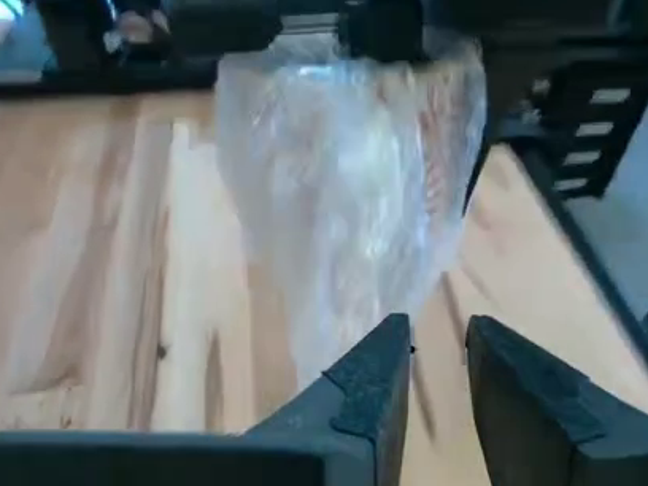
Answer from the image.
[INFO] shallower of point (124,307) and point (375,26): Point (375,26).
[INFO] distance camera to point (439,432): 26.1 cm.
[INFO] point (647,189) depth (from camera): 138.5 cm.
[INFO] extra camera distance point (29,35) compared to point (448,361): 23.9 cm.
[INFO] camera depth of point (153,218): 38.1 cm.
